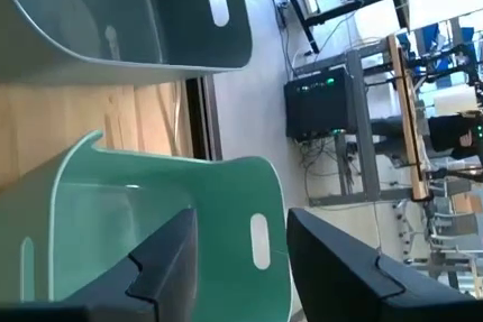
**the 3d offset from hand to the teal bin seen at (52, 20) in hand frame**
I'd say 15.8 cm left, 5.9 cm up and 25.9 cm forward.

